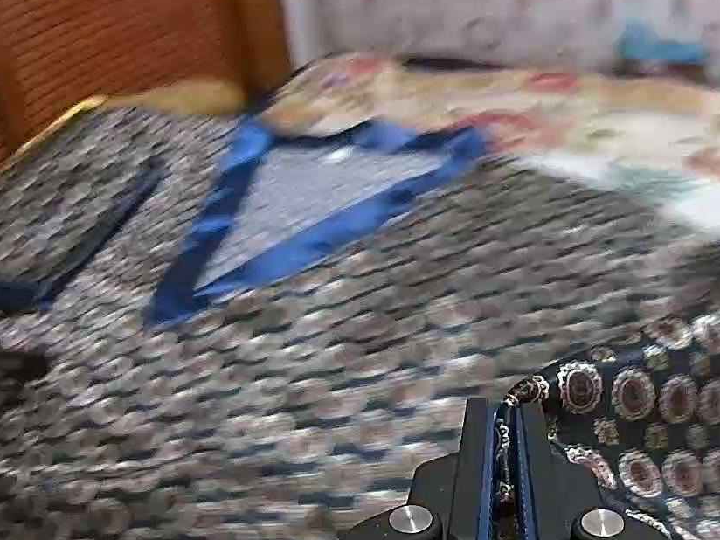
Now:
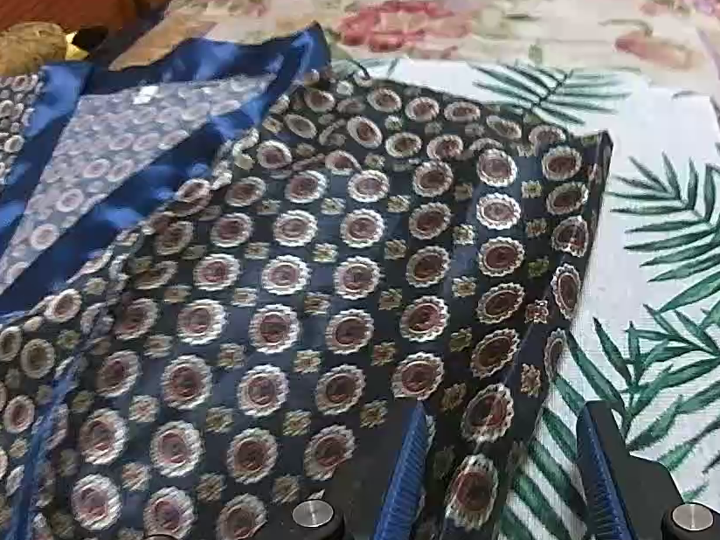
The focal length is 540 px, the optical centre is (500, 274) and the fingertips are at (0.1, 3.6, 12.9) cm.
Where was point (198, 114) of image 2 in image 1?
[387, 176]
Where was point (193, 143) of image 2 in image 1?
[387, 196]
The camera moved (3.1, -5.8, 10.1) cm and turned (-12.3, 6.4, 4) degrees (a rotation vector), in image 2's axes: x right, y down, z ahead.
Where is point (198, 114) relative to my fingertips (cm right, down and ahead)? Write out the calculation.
Match in image 1: (387, 176)
Lens distortion: too large to triangulate
Depth ~ 24.2 cm
Right of the camera ~ -15.8 cm
Down from the camera ~ -8.4 cm
From the fingertips = (right, down, depth) - fingertips = (-15.8, -8.4, 24.2) - (0.1, 3.6, 12.9) = (-15.9, -12.0, 11.3) cm
Between the fingers? no
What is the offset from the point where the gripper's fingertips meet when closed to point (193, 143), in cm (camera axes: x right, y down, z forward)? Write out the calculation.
Match in image 1: (387, 196)
Lens distortion: too large to triangulate
Depth ~ 22.1 cm
Right of the camera ~ -14.6 cm
Down from the camera ~ -6.2 cm
From the fingertips = (right, down, depth) - fingertips = (-14.6, -6.2, 22.1) - (0.1, 3.6, 12.9) = (-14.7, -9.8, 9.2) cm
Between the fingers? no
